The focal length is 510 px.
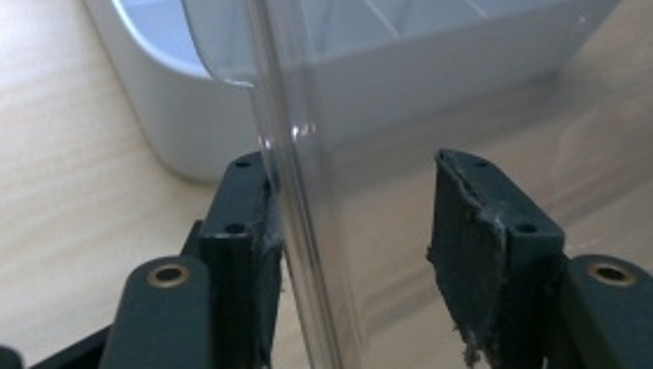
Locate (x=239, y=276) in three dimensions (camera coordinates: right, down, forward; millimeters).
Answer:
(-13, 13, 74)

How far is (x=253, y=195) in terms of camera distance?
0.087m

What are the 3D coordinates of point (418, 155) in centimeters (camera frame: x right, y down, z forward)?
(4.8, -1.5, 26.4)

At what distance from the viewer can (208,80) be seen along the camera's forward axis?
18.0cm

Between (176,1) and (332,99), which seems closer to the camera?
(332,99)

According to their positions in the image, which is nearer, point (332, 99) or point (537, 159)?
point (332, 99)

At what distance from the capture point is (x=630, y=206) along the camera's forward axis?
0.285m

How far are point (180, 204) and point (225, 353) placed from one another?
0.167m

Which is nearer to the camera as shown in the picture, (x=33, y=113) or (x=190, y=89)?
(x=190, y=89)

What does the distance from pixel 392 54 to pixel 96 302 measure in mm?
169

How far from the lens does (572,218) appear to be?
27.1 cm

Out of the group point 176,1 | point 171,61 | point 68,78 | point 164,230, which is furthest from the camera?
point 176,1

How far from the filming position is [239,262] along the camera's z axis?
0.241ft

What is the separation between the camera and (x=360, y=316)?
22.2 cm

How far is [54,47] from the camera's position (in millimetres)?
267

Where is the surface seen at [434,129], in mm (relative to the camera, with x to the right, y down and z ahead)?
(58, -30, 272)

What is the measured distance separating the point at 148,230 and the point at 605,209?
0.779 ft

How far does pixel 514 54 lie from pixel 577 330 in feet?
0.817

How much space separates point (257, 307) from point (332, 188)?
17.2cm

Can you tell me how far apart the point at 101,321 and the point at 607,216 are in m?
0.256

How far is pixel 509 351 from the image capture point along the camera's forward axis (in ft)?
0.260

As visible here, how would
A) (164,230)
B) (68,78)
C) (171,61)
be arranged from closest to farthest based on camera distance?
1. (171,61)
2. (164,230)
3. (68,78)

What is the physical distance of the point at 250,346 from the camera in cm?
7.6
